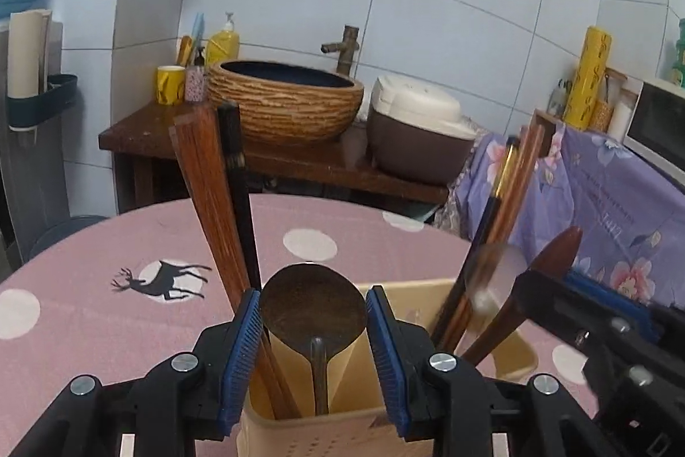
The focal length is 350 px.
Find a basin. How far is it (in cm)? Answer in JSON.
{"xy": [289, 105], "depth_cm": 69.3}
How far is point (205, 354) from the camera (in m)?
0.081
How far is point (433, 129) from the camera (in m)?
0.646
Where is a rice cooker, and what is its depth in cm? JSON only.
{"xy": [420, 138], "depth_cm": 66.1}
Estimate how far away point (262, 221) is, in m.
0.497
